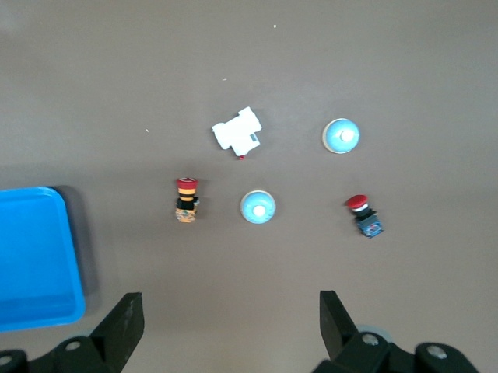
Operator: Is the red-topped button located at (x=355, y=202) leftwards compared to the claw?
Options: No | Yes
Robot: No
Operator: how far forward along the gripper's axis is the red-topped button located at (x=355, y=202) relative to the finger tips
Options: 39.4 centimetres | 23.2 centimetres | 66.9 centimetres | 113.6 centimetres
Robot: 39.4 centimetres
